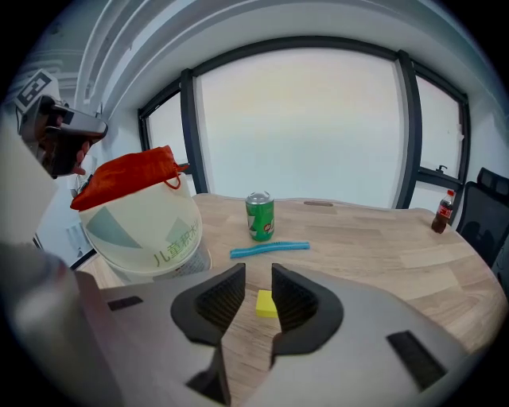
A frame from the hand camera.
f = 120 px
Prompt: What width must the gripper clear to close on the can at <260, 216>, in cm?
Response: About 6.1 centimeters.

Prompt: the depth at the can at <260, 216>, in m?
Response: About 0.258 meters.

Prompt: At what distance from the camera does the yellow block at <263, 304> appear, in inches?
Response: About 5.3 inches.

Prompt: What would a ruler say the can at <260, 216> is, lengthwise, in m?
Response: About 0.118 meters.

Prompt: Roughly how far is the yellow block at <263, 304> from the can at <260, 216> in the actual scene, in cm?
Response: About 16.4 centimeters.

